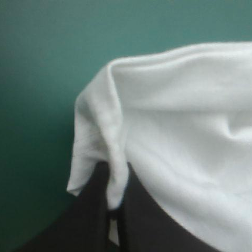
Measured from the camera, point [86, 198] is 8.6 centimetres away.
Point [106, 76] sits 12.0 centimetres from the camera.
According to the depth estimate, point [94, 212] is 7.8 centimetres from the camera.
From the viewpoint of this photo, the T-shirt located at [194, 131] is 12.8 centimetres away.
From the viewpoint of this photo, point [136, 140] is 12.6 centimetres away.
